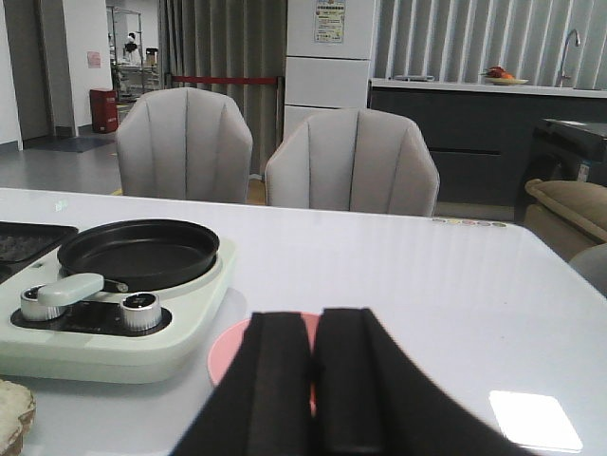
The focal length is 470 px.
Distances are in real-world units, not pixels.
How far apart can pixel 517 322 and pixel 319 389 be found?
0.523 metres

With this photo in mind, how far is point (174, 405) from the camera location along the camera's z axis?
1.262ft

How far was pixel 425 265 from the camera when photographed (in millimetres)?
687

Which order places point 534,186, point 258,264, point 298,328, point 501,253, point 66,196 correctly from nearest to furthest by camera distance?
1. point 298,328
2. point 258,264
3. point 501,253
4. point 66,196
5. point 534,186

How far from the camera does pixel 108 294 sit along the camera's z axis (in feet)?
1.427

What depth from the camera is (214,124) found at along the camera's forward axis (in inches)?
68.98

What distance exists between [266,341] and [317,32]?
316.8 centimetres

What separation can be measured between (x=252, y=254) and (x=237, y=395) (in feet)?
2.033

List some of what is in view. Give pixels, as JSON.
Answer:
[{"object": "pink bowl", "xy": [232, 351]}]

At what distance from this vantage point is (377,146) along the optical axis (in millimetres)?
1319

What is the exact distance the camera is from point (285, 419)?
0.074 meters

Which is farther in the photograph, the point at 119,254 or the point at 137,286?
the point at 119,254

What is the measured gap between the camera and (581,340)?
51.2 centimetres

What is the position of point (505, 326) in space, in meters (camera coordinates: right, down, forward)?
(0.231, 0.124, 0.533)

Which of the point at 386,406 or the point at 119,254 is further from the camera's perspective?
the point at 119,254

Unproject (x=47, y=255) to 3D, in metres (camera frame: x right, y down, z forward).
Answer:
(-0.277, 0.042, 0.515)

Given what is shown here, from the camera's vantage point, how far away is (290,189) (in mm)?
1309

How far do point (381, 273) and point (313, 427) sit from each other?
1.923 ft
